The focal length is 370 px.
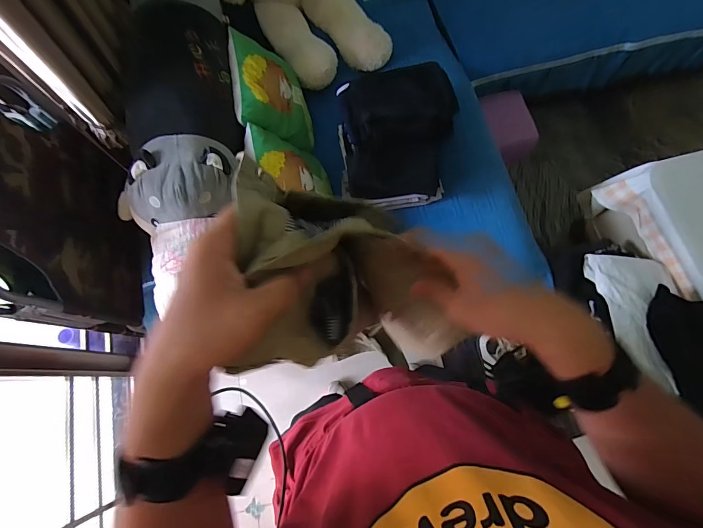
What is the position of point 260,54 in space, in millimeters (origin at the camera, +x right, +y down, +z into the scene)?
(-279, -642, 1122)

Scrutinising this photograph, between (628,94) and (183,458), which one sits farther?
(628,94)

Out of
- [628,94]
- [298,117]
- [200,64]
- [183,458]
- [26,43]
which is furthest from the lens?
[628,94]

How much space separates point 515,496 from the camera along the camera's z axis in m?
0.266

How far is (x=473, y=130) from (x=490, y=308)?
1134mm

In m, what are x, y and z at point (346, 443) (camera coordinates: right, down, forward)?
(-0.006, 0.201, 0.411)

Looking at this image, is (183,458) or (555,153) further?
(555,153)

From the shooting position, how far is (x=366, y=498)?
12.47 inches

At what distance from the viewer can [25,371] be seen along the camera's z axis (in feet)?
4.358

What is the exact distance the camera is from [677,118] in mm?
1709

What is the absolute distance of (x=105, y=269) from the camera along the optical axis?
3.721 ft

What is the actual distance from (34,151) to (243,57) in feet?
2.002

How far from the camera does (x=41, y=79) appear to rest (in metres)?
0.917

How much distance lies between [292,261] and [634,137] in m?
2.061

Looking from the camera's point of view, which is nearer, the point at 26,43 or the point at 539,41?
the point at 26,43

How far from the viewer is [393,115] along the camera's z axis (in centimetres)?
95.7

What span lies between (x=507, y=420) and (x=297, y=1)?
158.8 cm

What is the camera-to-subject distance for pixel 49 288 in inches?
36.22

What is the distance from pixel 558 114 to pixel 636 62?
1.133 ft

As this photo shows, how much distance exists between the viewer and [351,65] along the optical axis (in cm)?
133.0

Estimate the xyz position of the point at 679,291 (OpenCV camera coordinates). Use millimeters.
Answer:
(1021, 85, 1139)

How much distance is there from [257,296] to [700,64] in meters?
2.281

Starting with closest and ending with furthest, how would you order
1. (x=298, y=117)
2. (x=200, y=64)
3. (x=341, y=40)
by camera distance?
(x=200, y=64) < (x=298, y=117) < (x=341, y=40)
